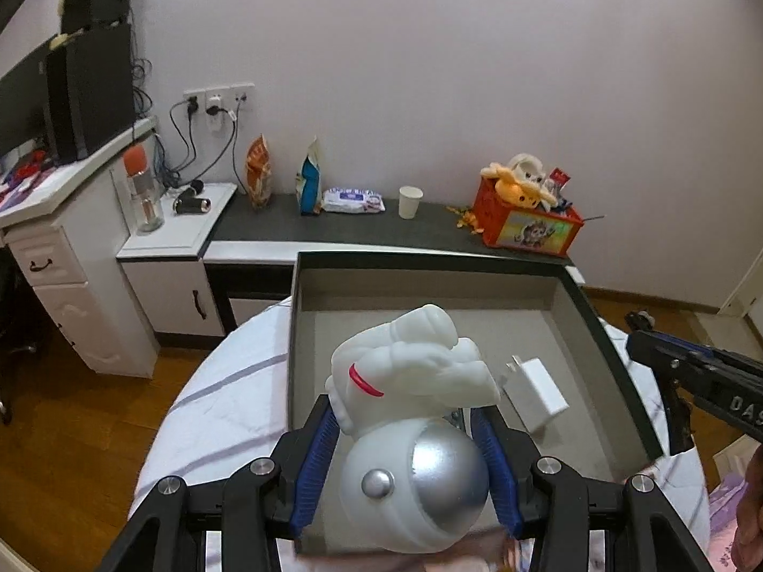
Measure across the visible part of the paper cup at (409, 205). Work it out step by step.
True size ≈ 10.6 cm
Edge pixels: (409, 219), (411, 186)
Size in pixels = √((411 − 409)² + (219 − 186)²) = 33 px
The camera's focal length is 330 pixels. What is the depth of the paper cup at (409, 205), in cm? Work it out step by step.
Distance = focal length × true size ÷ size in pixels = 330 × 10.6 ÷ 33 = 106.0 cm
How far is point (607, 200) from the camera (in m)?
1.169
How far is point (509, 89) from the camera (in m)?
0.839
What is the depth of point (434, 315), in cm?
10.5
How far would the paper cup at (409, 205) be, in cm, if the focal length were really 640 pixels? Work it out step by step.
Distance = focal length × true size ÷ size in pixels = 640 × 10.6 ÷ 33 = 205.6 cm
